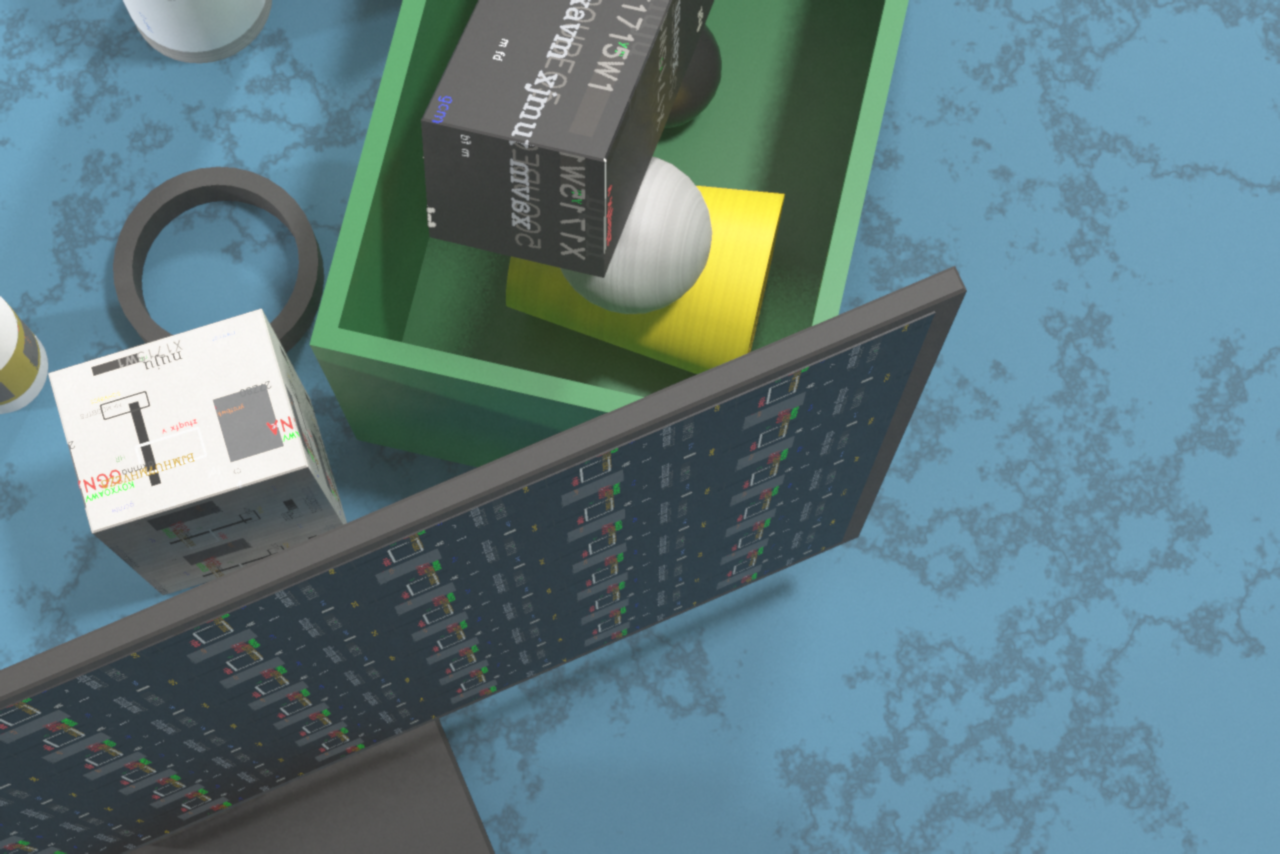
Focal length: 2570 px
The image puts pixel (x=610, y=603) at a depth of 96 cm.
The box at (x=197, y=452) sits 102 cm from the camera.
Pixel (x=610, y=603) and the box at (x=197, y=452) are 18 cm apart.
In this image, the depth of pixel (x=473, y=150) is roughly 98 cm.
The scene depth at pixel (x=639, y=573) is 93 cm.
